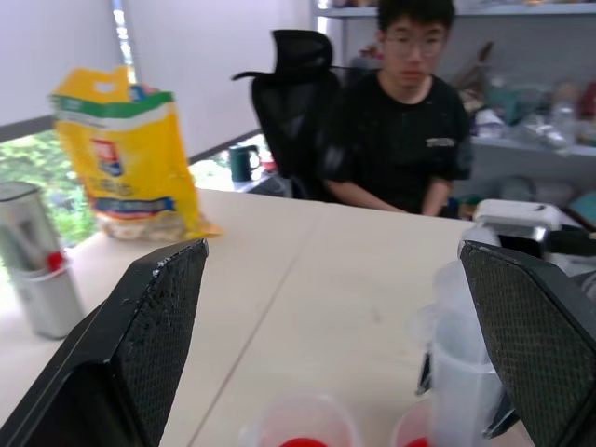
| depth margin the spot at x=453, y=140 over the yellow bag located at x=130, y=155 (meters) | 0.502 |
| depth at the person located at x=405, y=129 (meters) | 1.021 |
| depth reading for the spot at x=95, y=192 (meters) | 0.594 |
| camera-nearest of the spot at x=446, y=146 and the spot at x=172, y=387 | spot at x=172, y=387 |
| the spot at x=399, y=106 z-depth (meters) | 1.001 |
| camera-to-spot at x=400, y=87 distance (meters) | 0.961 |
